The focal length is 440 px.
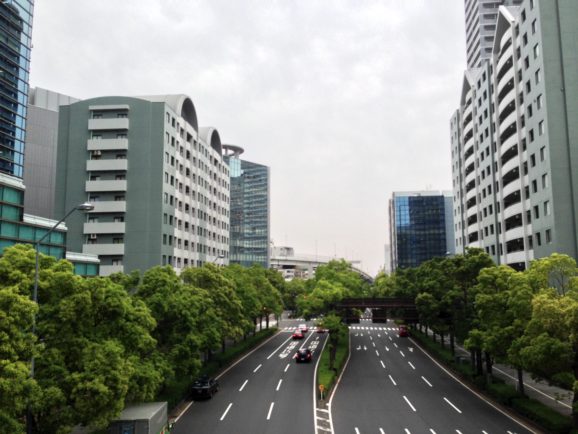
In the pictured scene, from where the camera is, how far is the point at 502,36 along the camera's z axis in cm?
5831

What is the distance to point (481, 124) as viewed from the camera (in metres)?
67.9

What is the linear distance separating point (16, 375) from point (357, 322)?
126 feet

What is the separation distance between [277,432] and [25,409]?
14966mm

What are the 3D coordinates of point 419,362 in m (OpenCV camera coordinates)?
(15.19, 16.89, 51.53)

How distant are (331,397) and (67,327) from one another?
2348 cm

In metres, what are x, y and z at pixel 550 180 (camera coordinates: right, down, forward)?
(25.99, -3.67, 44.22)

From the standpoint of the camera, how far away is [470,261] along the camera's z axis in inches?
1610

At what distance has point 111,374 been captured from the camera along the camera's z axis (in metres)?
18.1

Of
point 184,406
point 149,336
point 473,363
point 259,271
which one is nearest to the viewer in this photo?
point 149,336

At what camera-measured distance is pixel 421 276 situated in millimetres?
64938

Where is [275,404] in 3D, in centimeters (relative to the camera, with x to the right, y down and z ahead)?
(-100, 1395, 3312)

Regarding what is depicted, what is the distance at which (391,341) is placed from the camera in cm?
7012

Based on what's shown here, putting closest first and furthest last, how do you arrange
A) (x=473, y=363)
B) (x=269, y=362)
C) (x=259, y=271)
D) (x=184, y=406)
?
1. (x=184, y=406)
2. (x=473, y=363)
3. (x=269, y=362)
4. (x=259, y=271)

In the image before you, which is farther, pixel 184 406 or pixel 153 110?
pixel 153 110

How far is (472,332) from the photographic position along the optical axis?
32.2m

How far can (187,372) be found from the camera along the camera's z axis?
1230 inches

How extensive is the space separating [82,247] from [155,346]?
38840 millimetres

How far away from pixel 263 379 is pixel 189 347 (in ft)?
44.7

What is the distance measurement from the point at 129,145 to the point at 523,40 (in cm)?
5144

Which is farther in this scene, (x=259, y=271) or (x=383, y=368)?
(x=259, y=271)

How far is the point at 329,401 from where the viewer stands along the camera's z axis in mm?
33938

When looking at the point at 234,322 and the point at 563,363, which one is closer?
the point at 563,363
